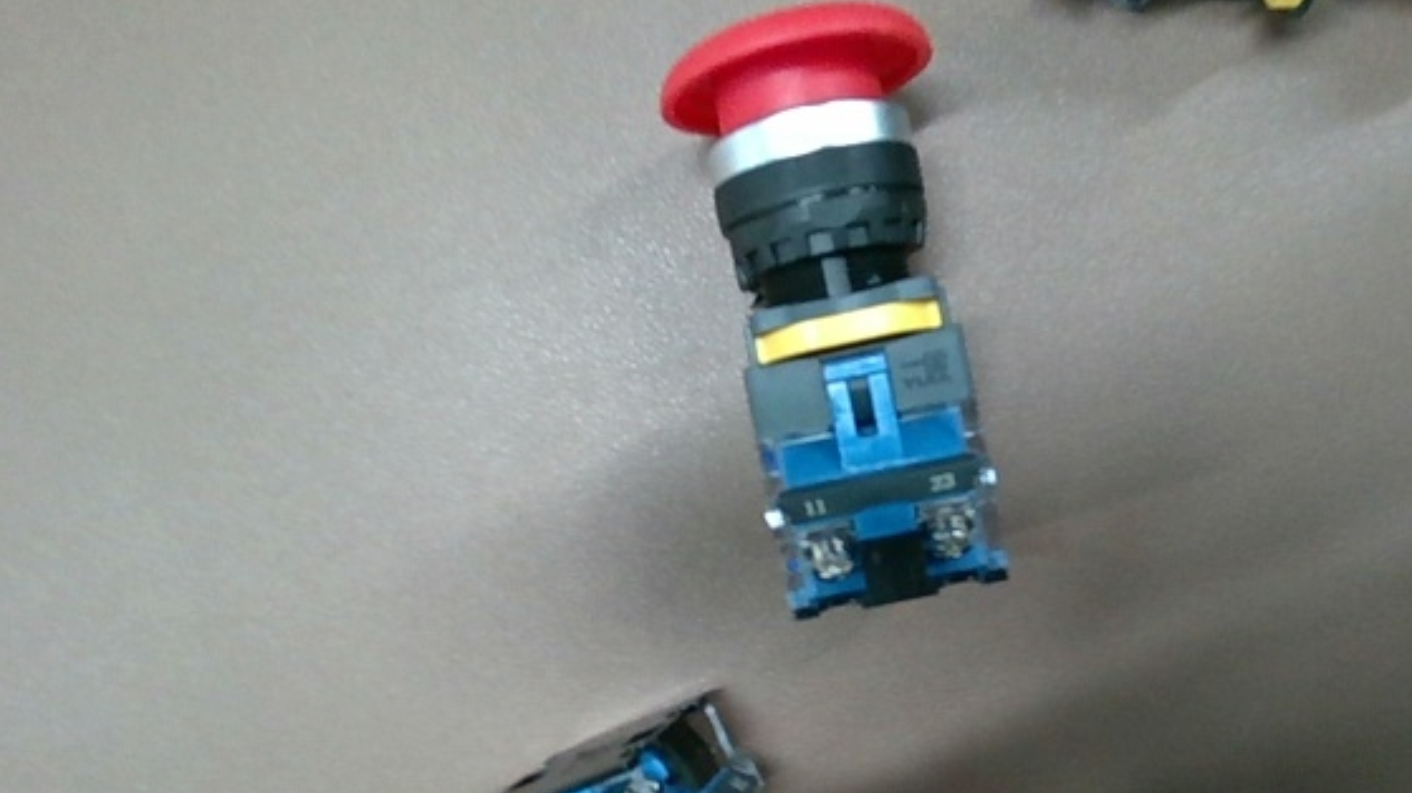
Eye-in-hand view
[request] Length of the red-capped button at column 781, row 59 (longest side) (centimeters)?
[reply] 3.6
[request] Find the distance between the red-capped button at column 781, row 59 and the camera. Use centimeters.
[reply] 12.4
